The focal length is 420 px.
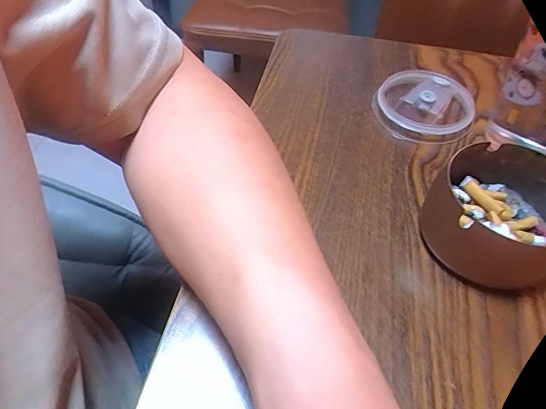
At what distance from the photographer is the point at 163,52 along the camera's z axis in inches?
10.17

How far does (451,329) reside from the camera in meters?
0.248

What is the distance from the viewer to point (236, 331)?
18.3 centimetres

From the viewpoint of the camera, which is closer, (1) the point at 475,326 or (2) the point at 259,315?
(2) the point at 259,315

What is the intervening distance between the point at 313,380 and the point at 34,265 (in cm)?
15.8

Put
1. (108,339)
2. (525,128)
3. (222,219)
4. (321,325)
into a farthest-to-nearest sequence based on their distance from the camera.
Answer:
(108,339) → (525,128) → (222,219) → (321,325)

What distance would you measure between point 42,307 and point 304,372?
151 millimetres

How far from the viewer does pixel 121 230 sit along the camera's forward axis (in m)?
0.517

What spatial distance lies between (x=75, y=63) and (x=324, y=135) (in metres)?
0.202

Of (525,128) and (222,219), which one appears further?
(525,128)

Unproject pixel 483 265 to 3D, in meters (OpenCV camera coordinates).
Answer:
(0.130, 0.037, 0.261)

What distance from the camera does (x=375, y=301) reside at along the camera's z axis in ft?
0.846

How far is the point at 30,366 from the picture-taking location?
0.716 ft

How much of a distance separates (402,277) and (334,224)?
0.188ft

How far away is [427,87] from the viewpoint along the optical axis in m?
0.377

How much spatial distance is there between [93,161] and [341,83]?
315mm

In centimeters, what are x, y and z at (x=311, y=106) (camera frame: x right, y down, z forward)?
(3.4, -8.9, 37.9)

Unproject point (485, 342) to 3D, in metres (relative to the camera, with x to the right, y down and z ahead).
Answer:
(0.123, 0.080, 0.245)

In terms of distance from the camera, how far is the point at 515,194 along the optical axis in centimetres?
30.1

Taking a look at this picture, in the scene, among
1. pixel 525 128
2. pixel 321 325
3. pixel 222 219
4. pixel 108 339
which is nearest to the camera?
pixel 321 325

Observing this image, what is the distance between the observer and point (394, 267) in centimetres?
27.3

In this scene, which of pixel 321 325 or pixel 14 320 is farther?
pixel 14 320

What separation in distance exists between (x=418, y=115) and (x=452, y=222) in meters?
0.144
